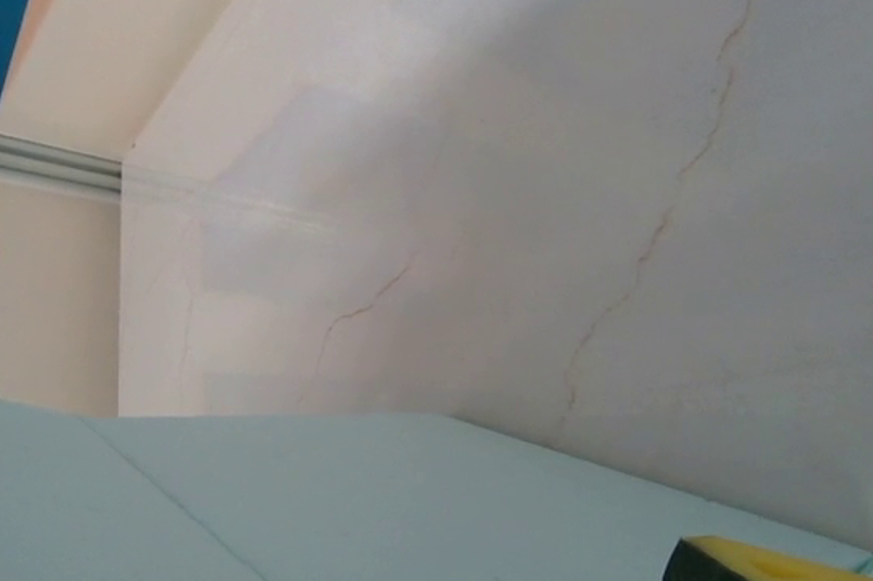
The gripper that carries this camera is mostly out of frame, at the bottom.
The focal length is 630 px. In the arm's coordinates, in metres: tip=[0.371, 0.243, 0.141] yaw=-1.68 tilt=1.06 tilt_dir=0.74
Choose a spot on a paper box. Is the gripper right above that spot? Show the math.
Paper box: at (343, 533)
Where the gripper would land: (380, 565)
Gap right in the image ≈ -0.023 m
Gap up in the image ≈ 0.000 m
Image right, in the arm's axes = (cos(yaw), sin(yaw)) = (cos(-1.68), sin(-1.68)) = (-0.109, -0.994)
Image up, in the arm's axes = (-sin(yaw), cos(yaw)) = (0.994, -0.109)
Move = gap right · image right + gap up · image up = -0.023 · (-0.109, -0.994) + 0.000 · (0.994, -0.109) = (0.003, 0.023) m
Goal = tip + move = (0.371, 0.243) + (0.003, 0.023) = (0.374, 0.266) m
Length of the move = √(0.003² + 0.023²) = 0.023 m
Lined up (within 0.02 m)? 0.023 ≥ 0.02, so no
